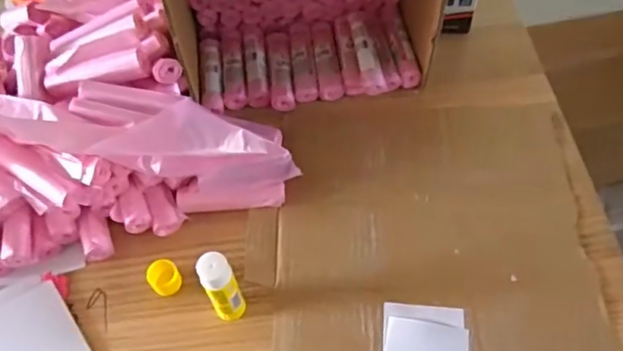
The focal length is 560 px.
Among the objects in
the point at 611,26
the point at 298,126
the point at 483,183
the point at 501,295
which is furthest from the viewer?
the point at 611,26

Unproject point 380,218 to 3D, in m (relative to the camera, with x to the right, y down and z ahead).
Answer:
(0.076, 0.048, 0.618)

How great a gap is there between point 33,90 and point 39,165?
0.108 meters

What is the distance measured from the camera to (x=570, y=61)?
1.251 metres

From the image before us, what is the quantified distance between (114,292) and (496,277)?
1.312 ft

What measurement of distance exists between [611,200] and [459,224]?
0.774 metres

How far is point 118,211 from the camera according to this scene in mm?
604

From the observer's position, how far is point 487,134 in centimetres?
66.2

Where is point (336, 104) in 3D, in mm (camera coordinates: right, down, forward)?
(32, -90, 704)

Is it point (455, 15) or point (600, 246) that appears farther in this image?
point (455, 15)

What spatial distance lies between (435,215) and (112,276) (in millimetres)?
357

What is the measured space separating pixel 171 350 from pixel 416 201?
1.000ft

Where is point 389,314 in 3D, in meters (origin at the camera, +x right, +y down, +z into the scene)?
(0.078, 0.139, 0.557)

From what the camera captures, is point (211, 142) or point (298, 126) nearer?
point (211, 142)

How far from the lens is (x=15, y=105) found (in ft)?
1.964

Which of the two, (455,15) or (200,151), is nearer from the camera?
(200,151)

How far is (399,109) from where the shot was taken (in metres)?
0.693

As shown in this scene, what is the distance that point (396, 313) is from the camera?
558 millimetres

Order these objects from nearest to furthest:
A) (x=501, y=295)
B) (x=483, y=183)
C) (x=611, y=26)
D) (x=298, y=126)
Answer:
(x=501, y=295) < (x=483, y=183) < (x=298, y=126) < (x=611, y=26)

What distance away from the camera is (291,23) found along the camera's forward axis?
75.6cm

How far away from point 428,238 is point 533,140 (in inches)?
7.22

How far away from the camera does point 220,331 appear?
1.861ft

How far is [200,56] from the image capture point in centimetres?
72.3
